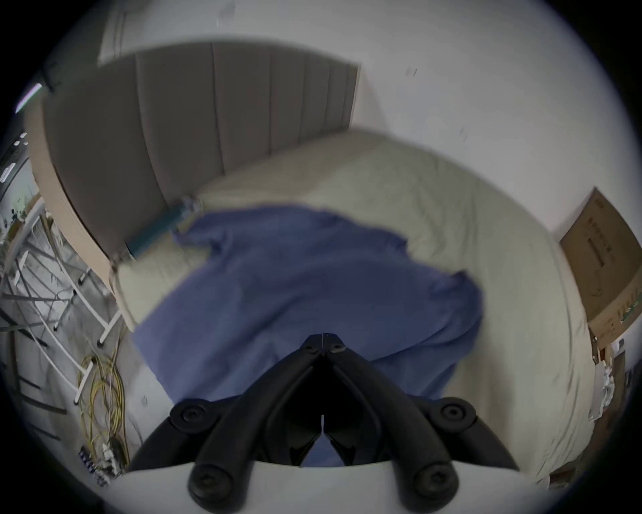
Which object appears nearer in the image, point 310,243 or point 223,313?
point 223,313

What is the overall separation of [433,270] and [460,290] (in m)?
0.05

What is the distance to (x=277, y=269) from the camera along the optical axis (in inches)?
8.54

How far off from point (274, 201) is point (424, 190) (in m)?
0.35

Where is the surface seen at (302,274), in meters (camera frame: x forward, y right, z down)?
(0.218, -0.022, 0.019)

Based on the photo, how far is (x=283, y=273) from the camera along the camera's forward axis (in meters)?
0.22

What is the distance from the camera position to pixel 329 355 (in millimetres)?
81

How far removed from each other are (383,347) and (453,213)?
35.6cm

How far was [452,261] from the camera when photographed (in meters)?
0.26

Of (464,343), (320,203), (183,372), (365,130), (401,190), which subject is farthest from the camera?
(365,130)

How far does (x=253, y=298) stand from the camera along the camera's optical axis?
0.19 m

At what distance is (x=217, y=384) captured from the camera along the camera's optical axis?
0.443 feet

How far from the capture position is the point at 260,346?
16.4 cm

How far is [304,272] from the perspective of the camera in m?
0.22

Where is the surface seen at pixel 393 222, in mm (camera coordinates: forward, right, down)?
(305, 122, -60)

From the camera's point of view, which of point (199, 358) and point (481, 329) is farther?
point (481, 329)

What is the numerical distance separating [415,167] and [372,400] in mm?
618

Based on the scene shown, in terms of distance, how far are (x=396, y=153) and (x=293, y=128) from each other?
1.171 ft

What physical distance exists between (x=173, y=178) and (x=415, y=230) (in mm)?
452

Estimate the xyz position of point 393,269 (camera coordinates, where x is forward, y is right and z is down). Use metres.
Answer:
(0.233, 0.092, 0.014)

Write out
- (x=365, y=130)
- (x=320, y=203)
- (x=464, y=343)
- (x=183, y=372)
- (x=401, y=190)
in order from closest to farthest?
(x=183, y=372)
(x=464, y=343)
(x=320, y=203)
(x=401, y=190)
(x=365, y=130)

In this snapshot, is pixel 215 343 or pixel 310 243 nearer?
pixel 215 343

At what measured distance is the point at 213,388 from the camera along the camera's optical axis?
0.433 feet
